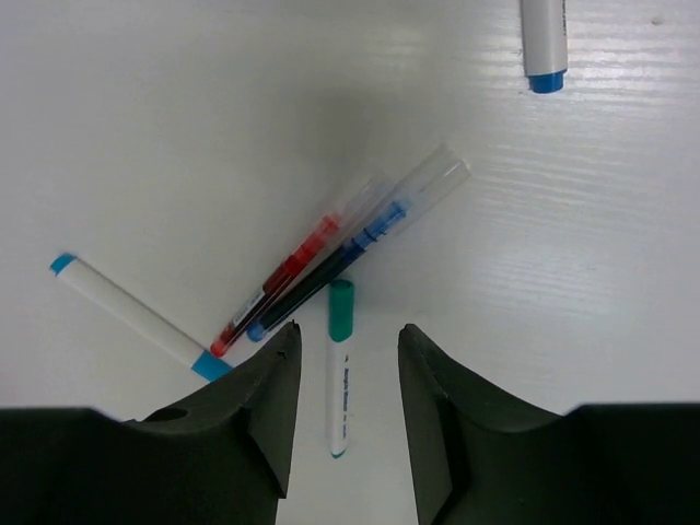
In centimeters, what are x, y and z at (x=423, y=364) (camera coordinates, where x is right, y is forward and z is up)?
(1.6, 10.2, -2.3)

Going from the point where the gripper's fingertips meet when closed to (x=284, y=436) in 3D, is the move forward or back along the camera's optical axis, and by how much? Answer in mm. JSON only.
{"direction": "back", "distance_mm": 38}

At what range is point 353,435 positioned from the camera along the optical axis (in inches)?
10.40

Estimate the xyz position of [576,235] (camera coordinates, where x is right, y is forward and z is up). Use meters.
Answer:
(0.092, 0.180, 0.014)

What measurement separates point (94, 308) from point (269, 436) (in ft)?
0.686

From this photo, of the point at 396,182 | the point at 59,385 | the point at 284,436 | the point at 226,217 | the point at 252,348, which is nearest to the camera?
the point at 284,436

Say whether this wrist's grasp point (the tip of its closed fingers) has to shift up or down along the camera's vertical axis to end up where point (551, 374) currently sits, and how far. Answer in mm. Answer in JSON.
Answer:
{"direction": "down", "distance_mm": 33}

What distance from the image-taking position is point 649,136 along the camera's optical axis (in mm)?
158

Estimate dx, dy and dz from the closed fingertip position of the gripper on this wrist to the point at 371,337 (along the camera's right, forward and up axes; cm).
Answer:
(1.0, 7.6, -1.5)

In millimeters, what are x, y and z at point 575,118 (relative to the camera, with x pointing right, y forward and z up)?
(81, 159, 56)

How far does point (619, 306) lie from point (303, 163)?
0.155 m

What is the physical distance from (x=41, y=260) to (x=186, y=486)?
0.797 ft

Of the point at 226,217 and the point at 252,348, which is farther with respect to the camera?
the point at 252,348

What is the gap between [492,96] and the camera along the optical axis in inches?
6.31

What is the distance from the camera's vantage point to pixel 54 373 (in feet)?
0.932

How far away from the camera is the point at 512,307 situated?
0.202 m

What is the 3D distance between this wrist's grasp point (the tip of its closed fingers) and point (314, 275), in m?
0.063

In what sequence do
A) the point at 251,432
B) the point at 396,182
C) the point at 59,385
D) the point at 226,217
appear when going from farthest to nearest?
1. the point at 59,385
2. the point at 226,217
3. the point at 396,182
4. the point at 251,432

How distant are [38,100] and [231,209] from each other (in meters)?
0.098

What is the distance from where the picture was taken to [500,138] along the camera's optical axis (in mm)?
167

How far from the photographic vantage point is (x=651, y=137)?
6.22 inches

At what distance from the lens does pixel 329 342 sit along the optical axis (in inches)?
9.08

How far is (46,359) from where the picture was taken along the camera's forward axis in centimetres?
27.8

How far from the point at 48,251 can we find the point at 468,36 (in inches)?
9.29

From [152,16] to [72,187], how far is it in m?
0.095

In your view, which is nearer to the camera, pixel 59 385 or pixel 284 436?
pixel 284 436

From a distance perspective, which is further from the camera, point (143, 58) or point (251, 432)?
point (143, 58)
